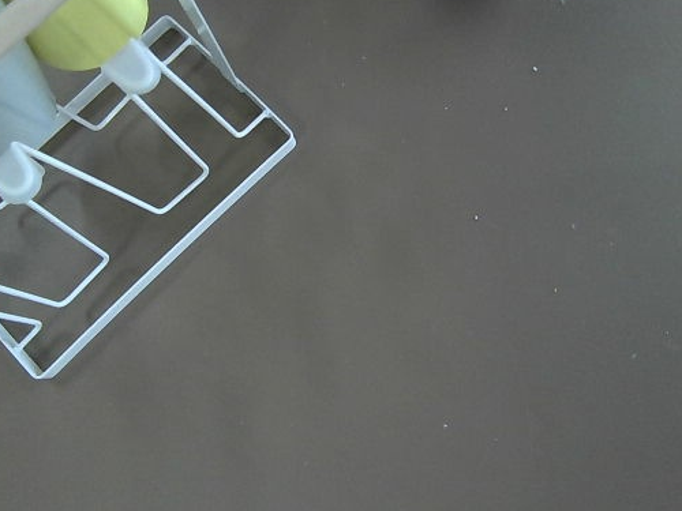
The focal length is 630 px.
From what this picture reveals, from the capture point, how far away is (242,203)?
0.42 meters

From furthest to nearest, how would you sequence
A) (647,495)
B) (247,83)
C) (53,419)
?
(247,83), (53,419), (647,495)

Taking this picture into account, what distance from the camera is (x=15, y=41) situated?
0.893ft

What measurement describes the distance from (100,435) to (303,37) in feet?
0.97

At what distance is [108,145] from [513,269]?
282 millimetres

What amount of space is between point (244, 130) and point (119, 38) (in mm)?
103

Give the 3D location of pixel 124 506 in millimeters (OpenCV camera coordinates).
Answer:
(-132, 154, 389)

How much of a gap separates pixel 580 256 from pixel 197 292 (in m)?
0.24

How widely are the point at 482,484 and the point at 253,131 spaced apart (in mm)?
266

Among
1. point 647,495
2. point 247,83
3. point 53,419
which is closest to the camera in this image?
point 647,495

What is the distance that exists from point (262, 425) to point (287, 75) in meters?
0.23

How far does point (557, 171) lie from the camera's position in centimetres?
40.9

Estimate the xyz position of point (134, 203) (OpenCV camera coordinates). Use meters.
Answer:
(-0.138, -0.035, 0.423)

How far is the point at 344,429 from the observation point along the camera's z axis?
1.275ft

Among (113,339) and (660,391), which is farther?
(113,339)

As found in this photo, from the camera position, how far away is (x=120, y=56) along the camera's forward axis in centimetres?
27.1

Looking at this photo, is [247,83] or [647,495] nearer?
[647,495]

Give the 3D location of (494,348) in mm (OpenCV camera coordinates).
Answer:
(94, 57, 392)

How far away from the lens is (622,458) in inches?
14.79

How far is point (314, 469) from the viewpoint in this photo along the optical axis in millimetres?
386

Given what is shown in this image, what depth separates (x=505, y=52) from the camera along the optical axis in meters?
0.43

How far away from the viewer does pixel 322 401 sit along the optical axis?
0.39m
